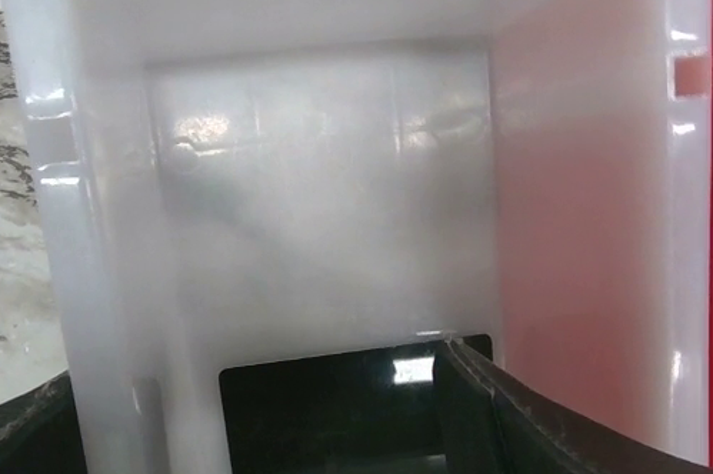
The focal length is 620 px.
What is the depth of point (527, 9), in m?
0.15
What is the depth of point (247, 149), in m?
0.18
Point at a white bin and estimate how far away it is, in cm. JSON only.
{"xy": [369, 123], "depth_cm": 18.1}
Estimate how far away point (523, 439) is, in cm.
9.0
